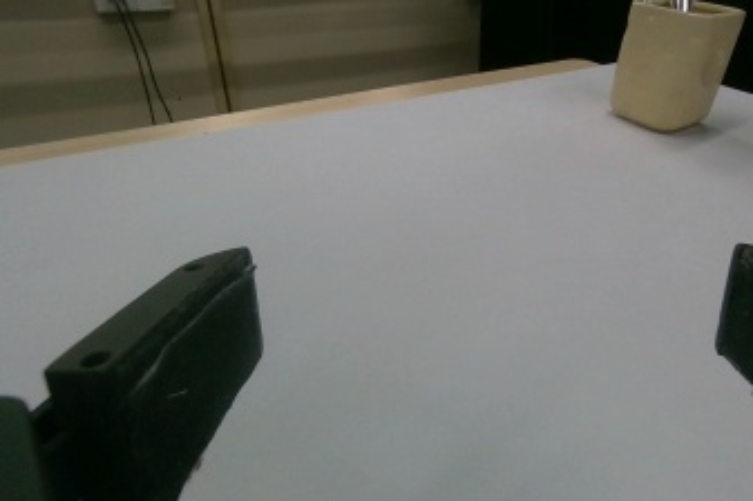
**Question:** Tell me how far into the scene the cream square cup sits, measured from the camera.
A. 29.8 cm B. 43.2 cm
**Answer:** B.

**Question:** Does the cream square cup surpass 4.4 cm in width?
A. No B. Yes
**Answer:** B.

